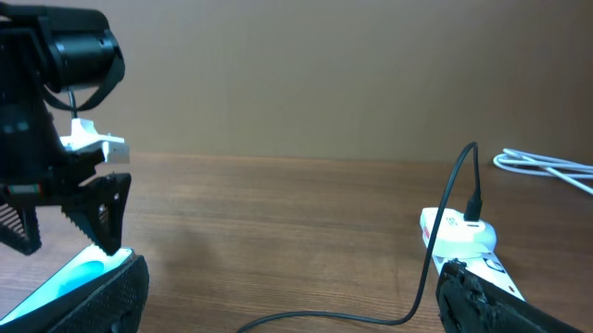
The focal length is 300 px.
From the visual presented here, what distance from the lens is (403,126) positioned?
60.3 centimetres

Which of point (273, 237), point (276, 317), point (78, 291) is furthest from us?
point (273, 237)

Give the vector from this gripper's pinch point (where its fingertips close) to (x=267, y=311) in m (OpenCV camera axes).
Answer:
(-0.026, 0.112, 0.207)

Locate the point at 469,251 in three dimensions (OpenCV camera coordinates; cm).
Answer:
(19.0, 9.2, 32.2)

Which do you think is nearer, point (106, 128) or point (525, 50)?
point (525, 50)

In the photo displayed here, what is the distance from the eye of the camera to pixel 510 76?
54.3 centimetres

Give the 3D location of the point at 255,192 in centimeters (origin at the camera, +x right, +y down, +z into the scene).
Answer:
(-6.6, 4.7, 51.9)

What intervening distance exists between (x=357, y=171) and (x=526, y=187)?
295mm

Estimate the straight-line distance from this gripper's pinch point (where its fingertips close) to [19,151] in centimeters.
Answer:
26.7

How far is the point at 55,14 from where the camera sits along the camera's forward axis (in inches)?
9.82

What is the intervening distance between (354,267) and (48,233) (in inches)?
16.80

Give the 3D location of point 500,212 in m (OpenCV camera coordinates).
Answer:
(0.318, 0.071, 0.456)

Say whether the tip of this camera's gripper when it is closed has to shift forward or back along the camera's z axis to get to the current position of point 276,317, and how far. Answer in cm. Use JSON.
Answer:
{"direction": "forward", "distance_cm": 20.0}

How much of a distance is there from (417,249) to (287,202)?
0.206 metres

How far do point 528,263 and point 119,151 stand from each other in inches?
19.69

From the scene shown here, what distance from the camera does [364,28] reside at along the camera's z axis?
1.758 ft

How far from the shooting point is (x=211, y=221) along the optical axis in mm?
443

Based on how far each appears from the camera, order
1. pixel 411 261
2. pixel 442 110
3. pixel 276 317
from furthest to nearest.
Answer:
pixel 442 110 → pixel 411 261 → pixel 276 317

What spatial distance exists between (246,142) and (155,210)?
247 millimetres

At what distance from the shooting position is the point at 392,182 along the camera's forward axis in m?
0.548

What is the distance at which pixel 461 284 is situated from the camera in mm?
82

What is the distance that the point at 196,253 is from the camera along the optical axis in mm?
381

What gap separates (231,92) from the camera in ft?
2.012

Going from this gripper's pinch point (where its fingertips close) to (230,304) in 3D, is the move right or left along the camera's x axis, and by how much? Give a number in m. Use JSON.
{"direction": "left", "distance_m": 0.065}

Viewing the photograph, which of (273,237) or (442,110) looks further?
(442,110)

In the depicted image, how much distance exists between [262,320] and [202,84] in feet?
1.563

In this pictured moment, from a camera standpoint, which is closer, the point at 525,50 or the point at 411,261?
the point at 411,261
